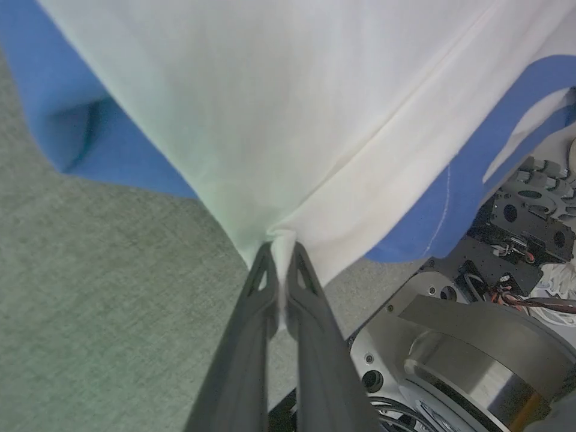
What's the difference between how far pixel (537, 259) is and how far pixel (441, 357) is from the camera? Approximately 0.150 metres.
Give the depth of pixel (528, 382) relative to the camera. Approximately 0.223 metres.
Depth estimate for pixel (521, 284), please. Approximately 0.408 metres.
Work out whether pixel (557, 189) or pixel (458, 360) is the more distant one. Pixel (557, 189).
